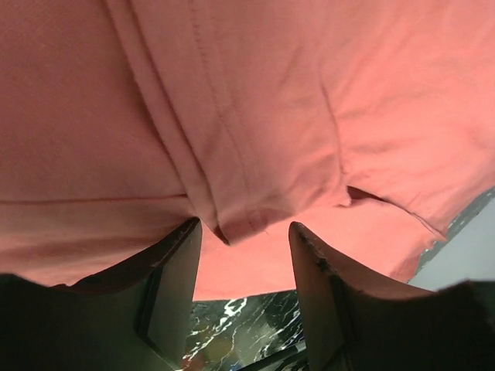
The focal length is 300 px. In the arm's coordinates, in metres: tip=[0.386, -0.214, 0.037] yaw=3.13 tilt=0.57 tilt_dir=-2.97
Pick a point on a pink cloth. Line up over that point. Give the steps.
Pink cloth: pixel (153, 114)
Going straight down, the gripper lands at: (243, 225)
Gap right in the image ≈ -0.029 m
Gap up in the image ≈ 0.067 m
Image right, in the arm's axes = (cos(yaw), sin(yaw)) = (cos(3.13), sin(3.13)) = (-1.000, 0.012)
Image up, in the arm's axes = (-sin(yaw), cos(yaw)) = (-0.012, -1.000)
Move = gap right × image right + gap up × image up = -0.029 × (-1.000, 0.012) + 0.067 × (-0.012, -1.000) = (0.028, -0.067) m
Goal = tip + move = (0.386, -0.214) + (0.028, -0.067) = (0.414, -0.281) m
Length of the move = √(0.028² + (-0.067)²) = 0.073 m
Lined up before moving (within 0.02 m)? 0.073 ≥ 0.02, so no
